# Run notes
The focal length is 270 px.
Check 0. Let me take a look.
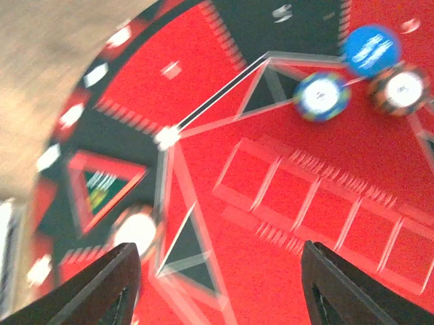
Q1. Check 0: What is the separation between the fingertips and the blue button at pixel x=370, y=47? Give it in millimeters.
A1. roughly 235 mm

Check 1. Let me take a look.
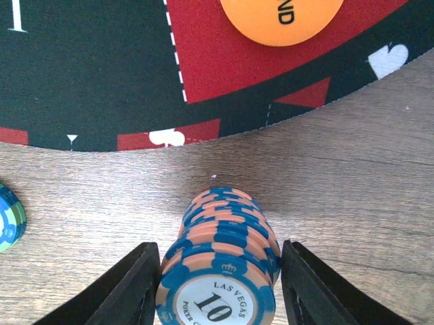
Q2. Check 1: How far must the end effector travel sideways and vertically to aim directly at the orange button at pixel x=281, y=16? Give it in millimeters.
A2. right 23 mm / up 79 mm

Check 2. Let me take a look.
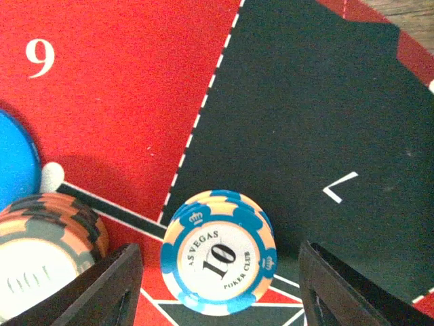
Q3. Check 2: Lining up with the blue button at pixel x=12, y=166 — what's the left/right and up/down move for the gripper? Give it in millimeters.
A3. left 72 mm / up 32 mm

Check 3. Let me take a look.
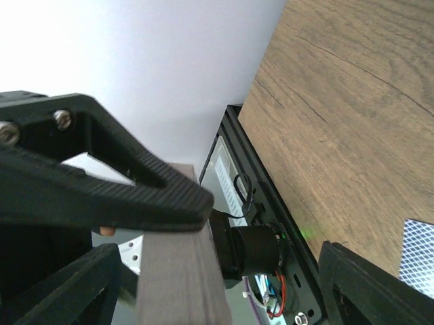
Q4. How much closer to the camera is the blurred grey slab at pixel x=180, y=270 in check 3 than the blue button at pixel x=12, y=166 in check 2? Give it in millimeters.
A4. 30 mm

